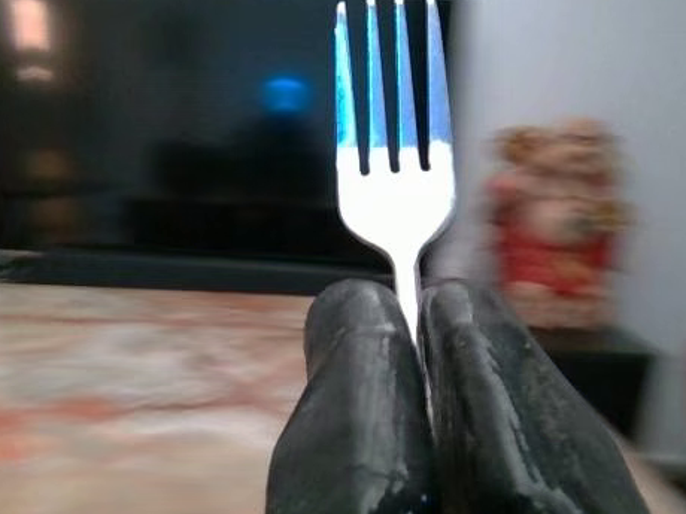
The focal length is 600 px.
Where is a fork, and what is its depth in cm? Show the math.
Location: (395, 210)
Edges: (338, 171), (452, 164)
Size in pixels = sqrt((452 - 338)^2 + (171 - 164)^2) = 114 px
True size ≈ 2.3 cm
Distance = focal length * true size / size in pixels = 600 * 2.3 / 114 = 12.1 cm
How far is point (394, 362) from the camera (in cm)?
7.2
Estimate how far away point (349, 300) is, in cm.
9.1
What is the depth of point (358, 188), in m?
0.12
